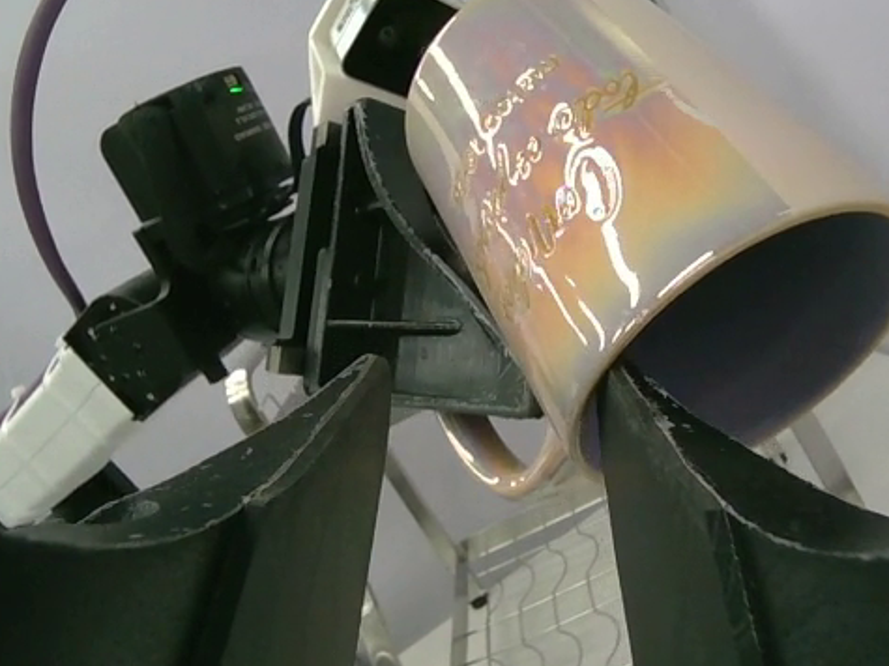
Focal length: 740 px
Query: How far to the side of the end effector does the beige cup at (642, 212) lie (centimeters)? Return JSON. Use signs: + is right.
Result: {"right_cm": 2.8}
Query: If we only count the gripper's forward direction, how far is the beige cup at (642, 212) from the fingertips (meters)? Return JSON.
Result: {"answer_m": 0.014}
